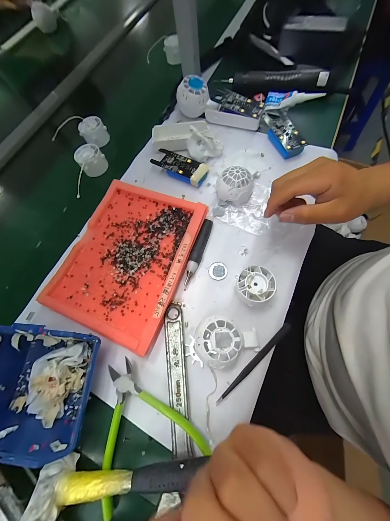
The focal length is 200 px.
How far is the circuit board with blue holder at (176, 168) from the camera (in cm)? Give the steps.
Edge pixels: (150, 159), (203, 182)
Physical size parallel to the image plane ~ 10.4 cm
Apparent size = sqrt((203 - 150)**2 + (182 - 159)**2) = 58 px
Depth = focal length * physical size / apparent size = 200 * 10.4 / 58 = 35.9 cm
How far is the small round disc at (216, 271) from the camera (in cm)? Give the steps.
Edge pixels: (208, 271), (227, 271)
Physical size parallel to the image plane ~ 2.9 cm
Apparent size = 227 - 208 = 19 px
Depth = focal length * physical size / apparent size = 200 * 2.9 / 19 = 30.5 cm
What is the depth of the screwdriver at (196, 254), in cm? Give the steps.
Edge pixels: (208, 219), (184, 290)
Physical size parallel to the image plane ~ 11.5 cm
Apparent size = sqrt((208 - 184)**2 + (290 - 219)**2) = 75 px
Depth = focal length * physical size / apparent size = 200 * 11.5 / 75 = 30.7 cm
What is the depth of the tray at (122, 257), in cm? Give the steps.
Edge pixels: (165, 194), (93, 331)
Physical size parallel to the image plane ~ 23.4 cm
Apparent size = sqrt((165 - 93)**2 + (331 - 194)**2) = 155 px
Depth = focal length * physical size / apparent size = 200 * 23.4 / 155 = 30.2 cm
